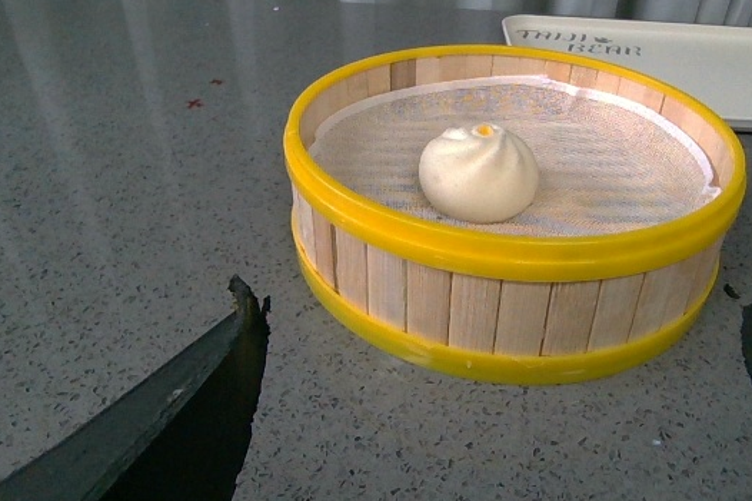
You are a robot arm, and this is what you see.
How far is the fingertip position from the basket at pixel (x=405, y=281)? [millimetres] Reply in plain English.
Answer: From the end effector fingertips to the basket it is 110mm.
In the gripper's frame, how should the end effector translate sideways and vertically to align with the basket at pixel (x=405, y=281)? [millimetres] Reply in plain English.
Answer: To line the gripper up with the basket at pixel (x=405, y=281) in its own frame, it should move 24mm left and 60mm down.
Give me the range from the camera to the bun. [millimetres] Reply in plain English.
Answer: From where the picture was taken, the bun is about 259mm away.
